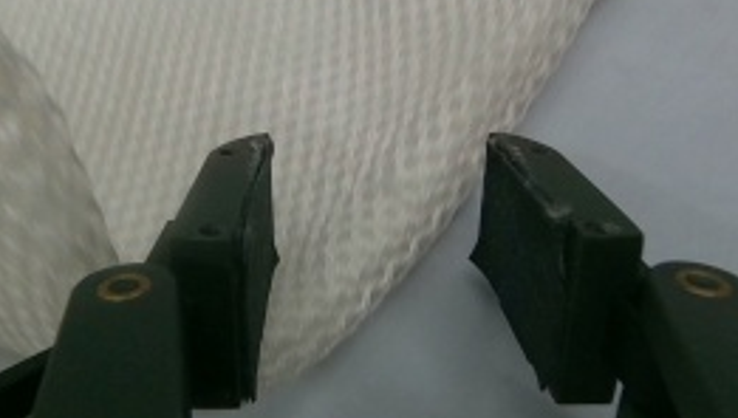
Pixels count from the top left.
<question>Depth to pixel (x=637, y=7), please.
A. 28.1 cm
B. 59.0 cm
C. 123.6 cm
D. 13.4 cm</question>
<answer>D</answer>
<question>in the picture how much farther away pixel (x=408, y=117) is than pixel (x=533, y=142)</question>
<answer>3.0 cm.</answer>
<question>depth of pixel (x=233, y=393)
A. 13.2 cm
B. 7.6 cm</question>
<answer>B</answer>
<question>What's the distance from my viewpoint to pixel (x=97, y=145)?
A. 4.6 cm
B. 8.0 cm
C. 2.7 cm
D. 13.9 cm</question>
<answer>D</answer>
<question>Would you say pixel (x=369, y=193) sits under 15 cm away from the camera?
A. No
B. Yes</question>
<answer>B</answer>
